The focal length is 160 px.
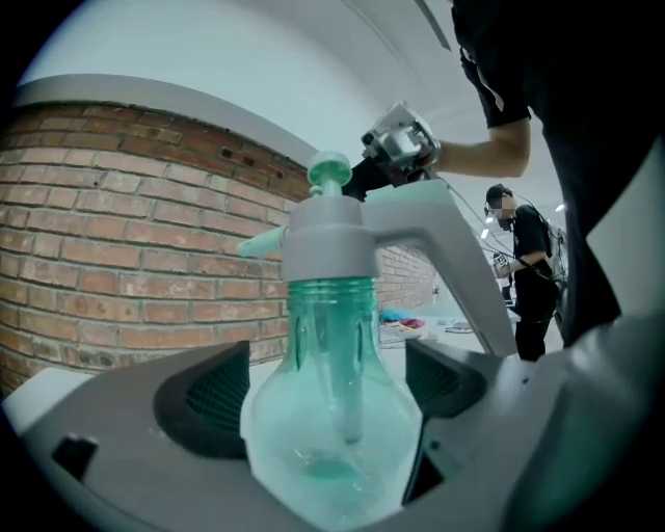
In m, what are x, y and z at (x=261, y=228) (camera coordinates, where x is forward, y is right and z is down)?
(0.441, -0.213, -0.116)

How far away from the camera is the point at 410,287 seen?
1390mm

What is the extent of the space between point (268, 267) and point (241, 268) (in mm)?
80

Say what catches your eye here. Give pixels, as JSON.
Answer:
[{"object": "bottle", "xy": [334, 417]}]

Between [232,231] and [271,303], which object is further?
[271,303]

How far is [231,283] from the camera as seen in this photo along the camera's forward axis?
0.36 meters

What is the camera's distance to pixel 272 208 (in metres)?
0.47

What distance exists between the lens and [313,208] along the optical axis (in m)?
0.09

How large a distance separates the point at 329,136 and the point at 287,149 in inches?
7.83

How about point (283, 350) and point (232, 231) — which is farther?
point (283, 350)

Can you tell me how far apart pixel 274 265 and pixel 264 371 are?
302mm

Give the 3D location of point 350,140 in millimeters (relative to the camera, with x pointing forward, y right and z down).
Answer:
(625, 88, -599)

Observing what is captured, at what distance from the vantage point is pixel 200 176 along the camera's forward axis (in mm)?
313

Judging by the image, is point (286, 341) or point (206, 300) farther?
point (286, 341)

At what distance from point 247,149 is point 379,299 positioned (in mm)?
957

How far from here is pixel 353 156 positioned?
621mm

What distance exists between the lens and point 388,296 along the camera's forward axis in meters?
1.00

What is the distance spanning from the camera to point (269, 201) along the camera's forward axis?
0.47 meters
